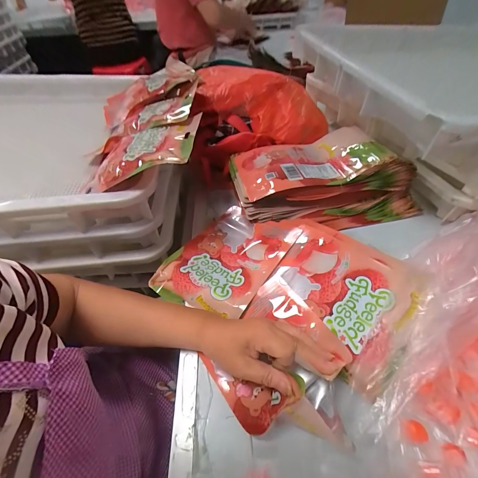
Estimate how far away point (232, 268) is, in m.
0.411
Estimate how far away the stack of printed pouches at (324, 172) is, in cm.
50.1
